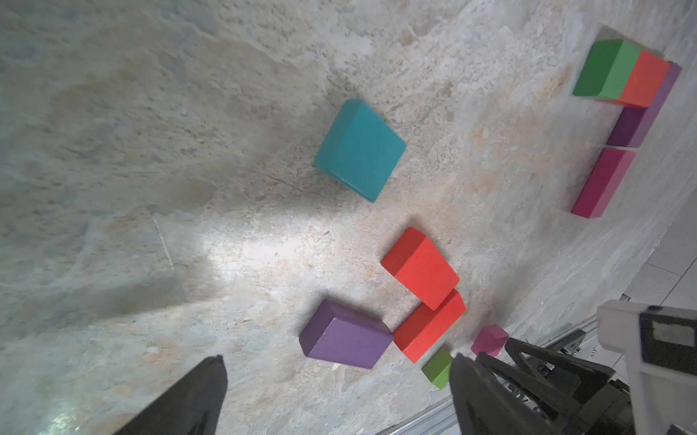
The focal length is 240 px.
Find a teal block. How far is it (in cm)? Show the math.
Position in the image: (360, 150)
Opposite edges: (330, 129), (394, 167)
Apparent size = √((394 − 330)² + (167 − 129)²) = 74 px
Actual size ≈ 3.2 cm
Distance = focal length × actual size ÷ apparent size = 240 × 3.2 ÷ 74 = 10.4 cm
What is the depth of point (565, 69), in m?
0.157
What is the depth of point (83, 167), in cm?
7.6
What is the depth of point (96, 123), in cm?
7.4
